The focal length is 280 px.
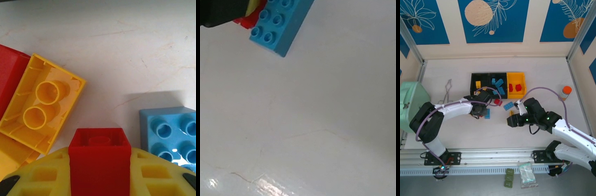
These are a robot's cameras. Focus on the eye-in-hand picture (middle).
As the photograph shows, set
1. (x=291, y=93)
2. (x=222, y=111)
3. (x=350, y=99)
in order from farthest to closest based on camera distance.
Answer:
(x=222, y=111) → (x=291, y=93) → (x=350, y=99)

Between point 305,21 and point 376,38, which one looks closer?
point 376,38

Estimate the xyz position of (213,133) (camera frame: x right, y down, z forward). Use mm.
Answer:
(-86, 36, 274)

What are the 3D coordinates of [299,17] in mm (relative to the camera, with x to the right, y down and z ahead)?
(1, -68, 245)

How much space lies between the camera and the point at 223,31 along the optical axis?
0.296 m

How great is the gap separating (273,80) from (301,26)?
0.053m

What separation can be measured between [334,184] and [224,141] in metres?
0.117

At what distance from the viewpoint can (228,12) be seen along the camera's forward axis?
0.702 feet

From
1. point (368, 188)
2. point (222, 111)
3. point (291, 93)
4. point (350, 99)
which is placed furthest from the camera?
point (222, 111)

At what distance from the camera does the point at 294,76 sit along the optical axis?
244mm

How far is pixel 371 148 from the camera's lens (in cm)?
20.1

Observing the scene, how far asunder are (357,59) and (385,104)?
0.137 ft

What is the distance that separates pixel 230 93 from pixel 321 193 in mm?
132

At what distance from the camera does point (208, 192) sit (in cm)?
26.1

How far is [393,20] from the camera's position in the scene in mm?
215

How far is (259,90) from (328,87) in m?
0.067

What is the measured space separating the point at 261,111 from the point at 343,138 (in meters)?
0.081

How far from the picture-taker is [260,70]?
0.262 metres

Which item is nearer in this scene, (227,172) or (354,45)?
(354,45)

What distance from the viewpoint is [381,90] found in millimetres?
208

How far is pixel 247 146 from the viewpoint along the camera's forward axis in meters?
0.251

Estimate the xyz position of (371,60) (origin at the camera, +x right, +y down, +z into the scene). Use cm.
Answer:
(5.4, -2.7, 21.6)

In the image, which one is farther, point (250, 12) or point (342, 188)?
point (250, 12)
